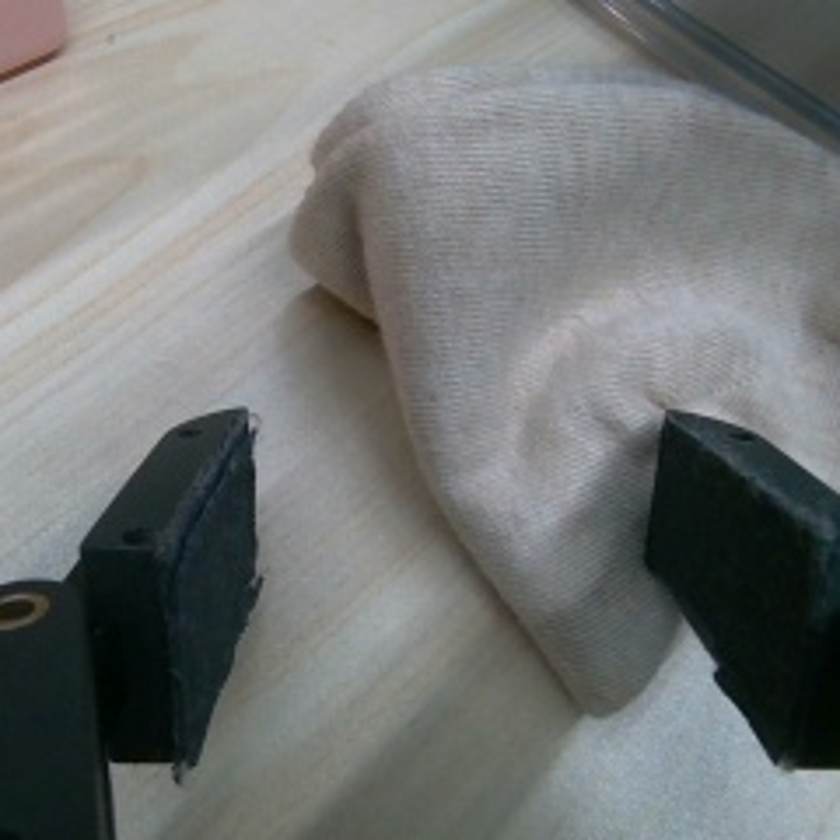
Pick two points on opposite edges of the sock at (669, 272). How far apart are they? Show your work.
True span ≈ 6.8 cm
Edges: (418, 454), (832, 155)
Span in pixels = √((832 - 418)² + (454 - 155)²) = 511 px
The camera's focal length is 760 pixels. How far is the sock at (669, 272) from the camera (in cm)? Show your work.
Distance from the camera = focal length · true span / span in pixels = 760 · 6.8 / 511 = 10.1 cm
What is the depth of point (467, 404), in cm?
10.3
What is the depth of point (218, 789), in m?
0.096
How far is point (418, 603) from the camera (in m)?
0.110
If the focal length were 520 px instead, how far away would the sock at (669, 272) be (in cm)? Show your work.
Distance from the camera = focal length · true span / span in pixels = 520 · 6.8 / 511 = 6.9 cm
